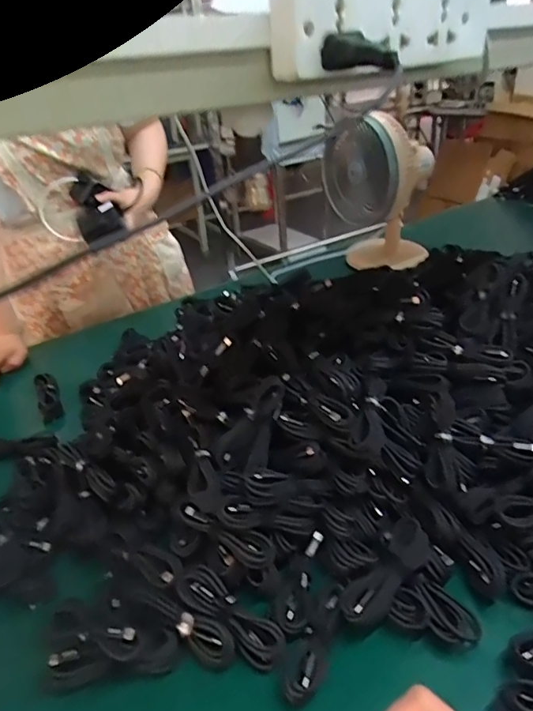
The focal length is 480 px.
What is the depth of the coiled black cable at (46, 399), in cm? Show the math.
Opposite edges: (43, 373), (53, 423)
Real span ≈ 8.3 cm
Span in pixels = √((53 − 43)² + (423 − 373)²) = 51 px
Distance = focal length × real span / span in pixels = 480 × 8.3 / 51 = 78.1 cm
